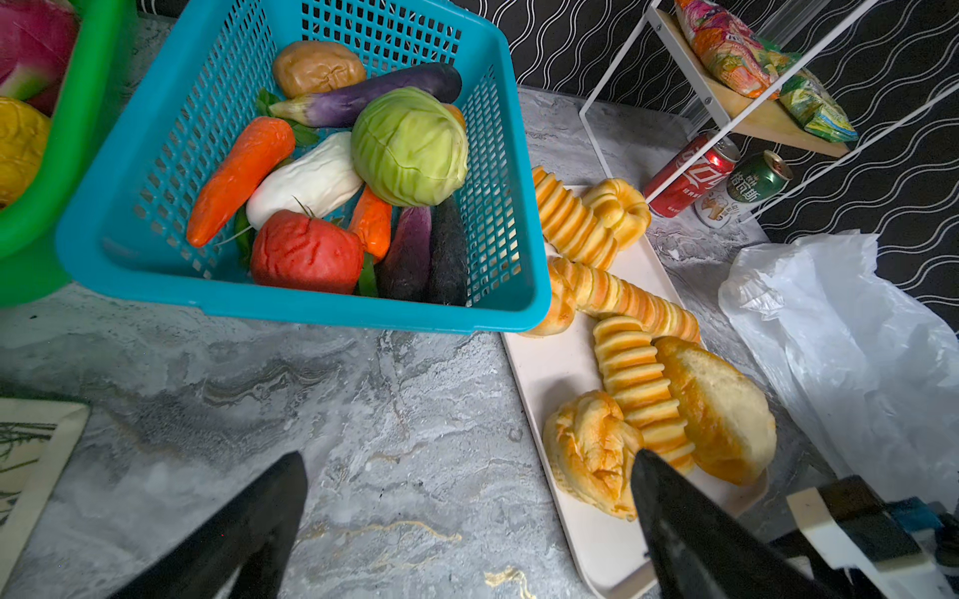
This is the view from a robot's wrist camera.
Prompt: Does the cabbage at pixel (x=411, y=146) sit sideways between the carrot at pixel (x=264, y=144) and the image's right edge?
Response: yes

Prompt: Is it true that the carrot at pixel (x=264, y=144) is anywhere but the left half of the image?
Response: no

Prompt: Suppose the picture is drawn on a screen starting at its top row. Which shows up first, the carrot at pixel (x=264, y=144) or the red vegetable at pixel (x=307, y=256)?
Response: the carrot

